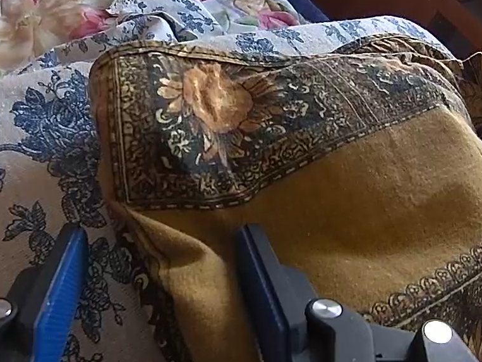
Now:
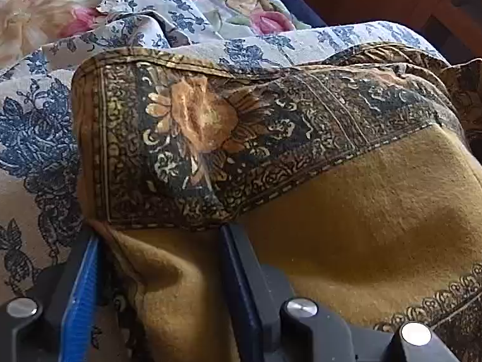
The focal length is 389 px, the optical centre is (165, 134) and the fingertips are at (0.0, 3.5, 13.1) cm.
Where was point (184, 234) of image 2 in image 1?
[203, 214]
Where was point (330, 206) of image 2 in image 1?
[344, 181]
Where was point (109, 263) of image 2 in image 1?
[130, 244]
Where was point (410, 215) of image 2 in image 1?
[420, 191]
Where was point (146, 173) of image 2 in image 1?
[161, 149]
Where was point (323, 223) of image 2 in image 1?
[334, 193]
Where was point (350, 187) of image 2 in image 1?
[363, 162]
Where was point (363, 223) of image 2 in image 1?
[376, 197]
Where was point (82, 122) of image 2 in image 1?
[98, 104]
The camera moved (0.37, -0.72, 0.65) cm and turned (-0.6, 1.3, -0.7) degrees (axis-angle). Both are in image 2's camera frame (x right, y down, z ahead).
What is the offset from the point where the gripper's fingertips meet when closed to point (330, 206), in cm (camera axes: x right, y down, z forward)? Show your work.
In image 1: (344, 181)
Lens distortion: noticeable, but triangulation still works here
With the camera's turn undone = (344, 181) rotated by (0.6, -1.3, 0.7) degrees = (333, 179)
Parallax in y = 179 − 206 = -27 px
Pixels from centre = 179 − 134 = 45 px
Depth = (focal length × move down − pixels from centre × move ahead) ÷ parallax = (389 × (-0.72) − 45 × 0.65) ÷ (-27) = (-280.08 − 29.25) ÷ (-27) = -309.33 ÷ (-27) = 11.5 cm
Right of the camera ≈ 5.2 cm
Down from the camera ≈ 2.3 cm
Offset = (right, down, depth) − fingertips = (5.2, 2.3, 11.5) − (0.0, 3.5, 13.1) = (5.2, -1.2, -1.6) cm
If I closed now, would that point be between the fingertips? no
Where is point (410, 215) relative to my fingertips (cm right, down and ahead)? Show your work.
In image 1: (420, 191)
Lens distortion: too large to triangulate
Depth ≈ 11.2 cm
Right of the camera ≈ 8.4 cm
Down from the camera ≈ 2.8 cm
Offset = (right, down, depth) − fingertips = (8.4, 2.8, 11.2) − (0.0, 3.5, 13.1) = (8.4, -0.7, -1.9) cm
If I closed now, would that point be between the fingertips? no
